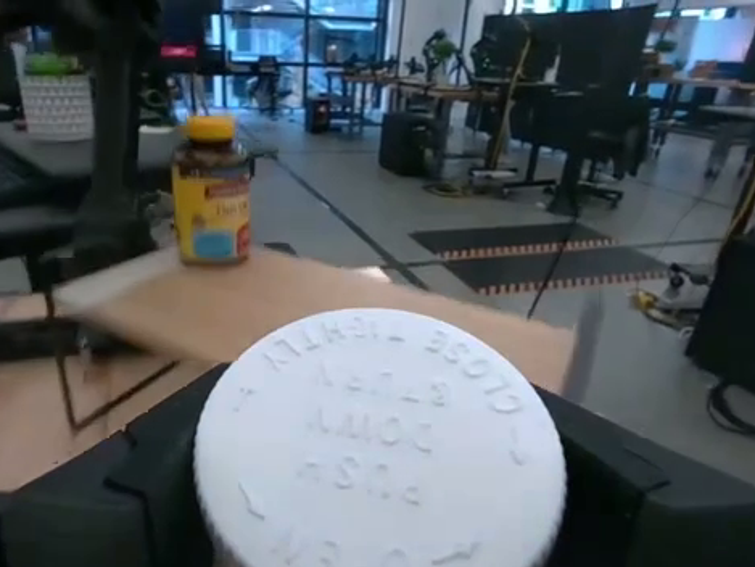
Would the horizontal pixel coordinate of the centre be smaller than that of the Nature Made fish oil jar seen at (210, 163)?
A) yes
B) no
B)
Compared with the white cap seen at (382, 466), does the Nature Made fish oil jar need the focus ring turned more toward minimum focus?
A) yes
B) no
B)
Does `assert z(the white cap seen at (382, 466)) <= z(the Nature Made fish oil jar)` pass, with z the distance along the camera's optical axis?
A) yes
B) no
A)
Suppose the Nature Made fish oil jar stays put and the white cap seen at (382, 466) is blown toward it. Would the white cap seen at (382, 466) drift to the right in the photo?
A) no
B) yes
A)
